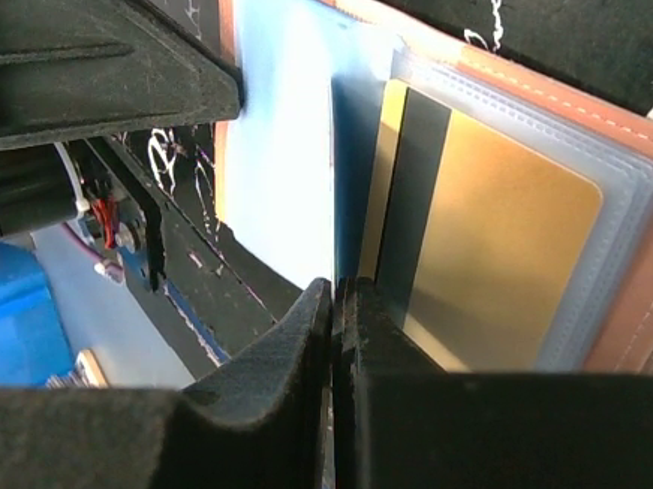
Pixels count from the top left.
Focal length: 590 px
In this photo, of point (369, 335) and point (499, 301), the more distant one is point (499, 301).
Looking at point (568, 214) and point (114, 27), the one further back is point (114, 27).
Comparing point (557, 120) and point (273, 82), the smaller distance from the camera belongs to point (557, 120).
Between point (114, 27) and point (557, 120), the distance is 4.9 inches.
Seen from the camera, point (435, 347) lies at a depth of 6.0 inches.
